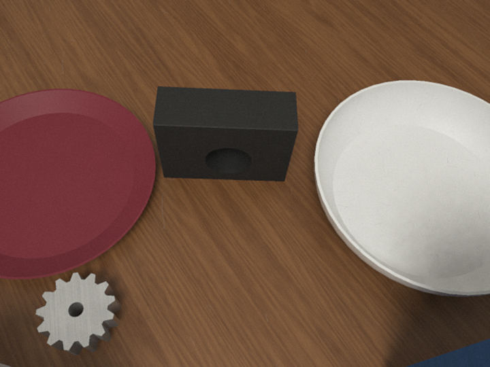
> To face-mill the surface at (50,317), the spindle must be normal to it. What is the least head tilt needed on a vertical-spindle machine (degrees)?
0 degrees
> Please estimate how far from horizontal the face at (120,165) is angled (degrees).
0 degrees
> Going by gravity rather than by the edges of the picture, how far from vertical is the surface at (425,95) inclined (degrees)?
21 degrees
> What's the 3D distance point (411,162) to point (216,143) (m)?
0.138 metres
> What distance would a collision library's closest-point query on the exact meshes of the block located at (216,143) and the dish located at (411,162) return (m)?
0.014 metres
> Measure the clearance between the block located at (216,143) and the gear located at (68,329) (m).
0.077 metres
